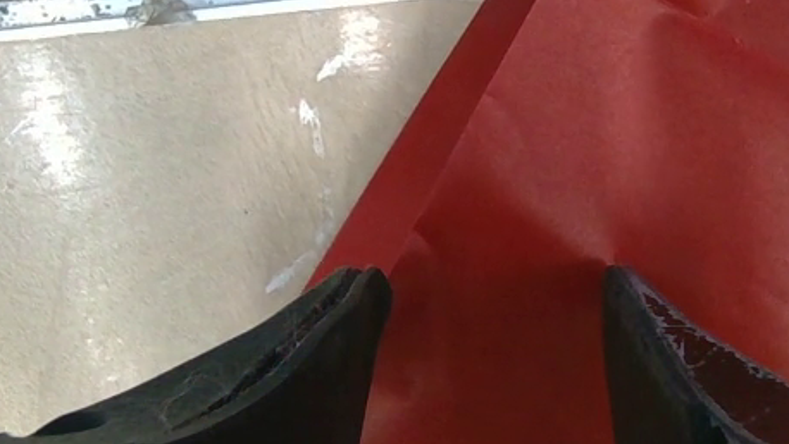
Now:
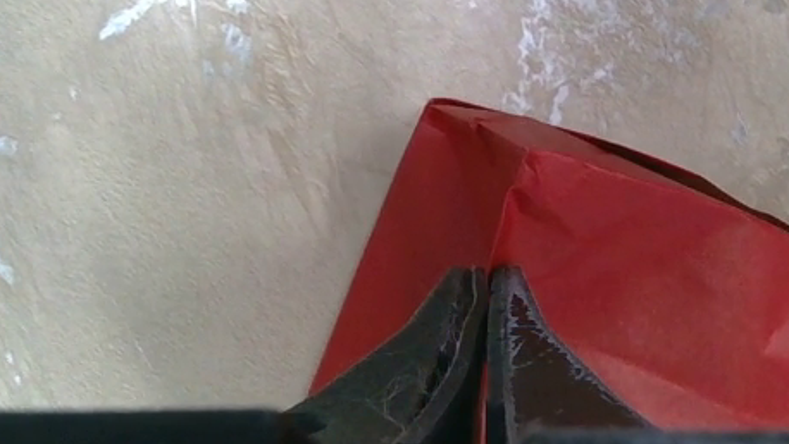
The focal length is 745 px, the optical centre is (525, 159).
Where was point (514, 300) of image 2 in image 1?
on the gripper
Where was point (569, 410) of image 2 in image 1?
on the gripper
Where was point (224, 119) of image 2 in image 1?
hidden
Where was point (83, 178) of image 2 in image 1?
hidden
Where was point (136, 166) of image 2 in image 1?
hidden
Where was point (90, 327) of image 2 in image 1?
out of view
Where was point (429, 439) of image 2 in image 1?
on the gripper
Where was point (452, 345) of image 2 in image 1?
on the gripper
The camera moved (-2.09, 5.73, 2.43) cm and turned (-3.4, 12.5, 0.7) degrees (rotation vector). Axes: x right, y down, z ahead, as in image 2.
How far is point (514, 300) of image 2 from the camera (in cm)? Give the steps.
In image 1: it moves with the camera, so can't triangulate
Estimated depth ≈ 11.9 cm
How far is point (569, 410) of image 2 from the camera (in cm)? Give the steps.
In image 1: it moves with the camera, so can't triangulate
Estimated depth ≈ 7.8 cm
